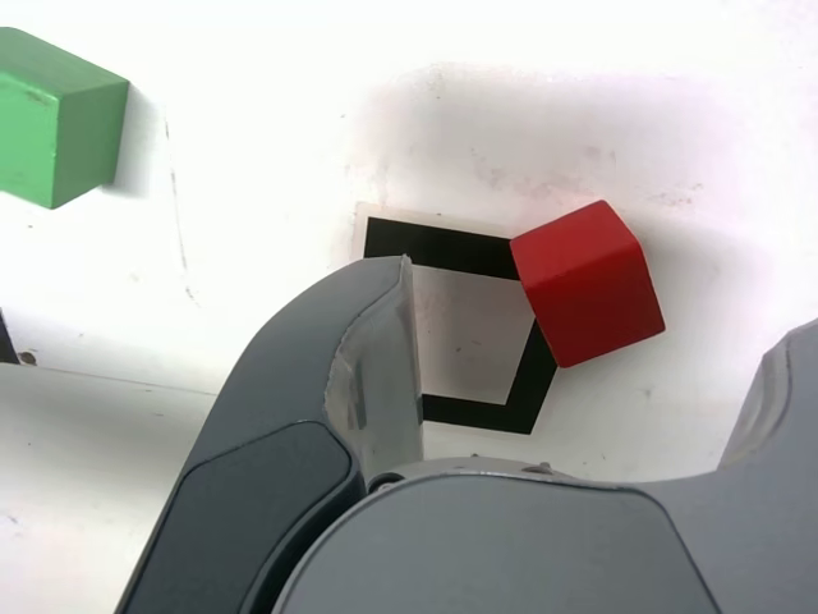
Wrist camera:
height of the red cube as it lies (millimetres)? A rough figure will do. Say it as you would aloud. Forty millimetres.
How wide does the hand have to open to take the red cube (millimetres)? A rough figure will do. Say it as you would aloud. Thirty-nine millimetres.
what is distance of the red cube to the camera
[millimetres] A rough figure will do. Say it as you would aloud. One hundred sixty-nine millimetres.
